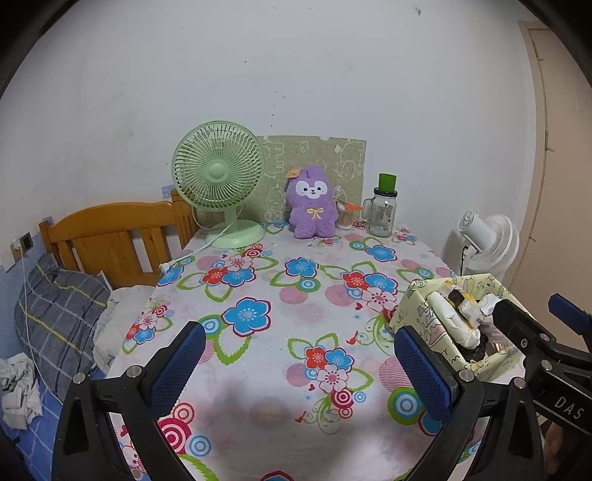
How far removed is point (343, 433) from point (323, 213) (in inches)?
21.05

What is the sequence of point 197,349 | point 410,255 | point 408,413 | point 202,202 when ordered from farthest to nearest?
point 410,255, point 202,202, point 408,413, point 197,349

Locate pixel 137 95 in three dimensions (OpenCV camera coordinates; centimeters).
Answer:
(-54.9, -55.4, 47.2)

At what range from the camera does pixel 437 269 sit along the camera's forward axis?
499 mm

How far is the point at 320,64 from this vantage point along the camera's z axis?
514 millimetres

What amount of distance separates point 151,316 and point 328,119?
27.53 inches

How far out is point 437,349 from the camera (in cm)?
20.6

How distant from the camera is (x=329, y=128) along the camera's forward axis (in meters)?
0.626

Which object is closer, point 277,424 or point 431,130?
point 277,424

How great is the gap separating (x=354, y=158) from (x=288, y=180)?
22.9 cm

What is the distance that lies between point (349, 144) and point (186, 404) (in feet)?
2.511

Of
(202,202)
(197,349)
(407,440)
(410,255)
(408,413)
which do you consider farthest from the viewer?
(410,255)

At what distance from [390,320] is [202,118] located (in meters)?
0.735

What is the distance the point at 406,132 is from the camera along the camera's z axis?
63.7 centimetres

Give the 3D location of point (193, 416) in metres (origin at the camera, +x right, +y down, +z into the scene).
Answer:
(-0.127, 0.191, 0.206)

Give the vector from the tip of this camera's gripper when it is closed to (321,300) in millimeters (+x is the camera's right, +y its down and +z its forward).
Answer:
(42, 42, 280)

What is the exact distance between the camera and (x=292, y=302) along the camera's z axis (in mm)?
403

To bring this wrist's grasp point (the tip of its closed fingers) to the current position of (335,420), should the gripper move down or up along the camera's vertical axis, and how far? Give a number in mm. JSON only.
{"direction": "down", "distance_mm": 154}

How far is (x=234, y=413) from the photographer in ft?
0.717

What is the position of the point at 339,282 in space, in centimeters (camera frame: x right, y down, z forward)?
(8.3, 4.8, 46.0)

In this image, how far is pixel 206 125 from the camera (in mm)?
399

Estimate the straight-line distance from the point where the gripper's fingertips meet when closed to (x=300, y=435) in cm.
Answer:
17.6

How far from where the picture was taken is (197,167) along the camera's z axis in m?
0.438

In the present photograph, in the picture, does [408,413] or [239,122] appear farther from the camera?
[239,122]

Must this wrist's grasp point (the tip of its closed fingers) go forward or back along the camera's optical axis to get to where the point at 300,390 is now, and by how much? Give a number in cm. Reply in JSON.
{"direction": "forward", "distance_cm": 12.3}

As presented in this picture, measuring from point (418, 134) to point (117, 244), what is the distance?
47.32 inches

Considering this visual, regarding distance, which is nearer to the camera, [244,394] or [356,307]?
[244,394]
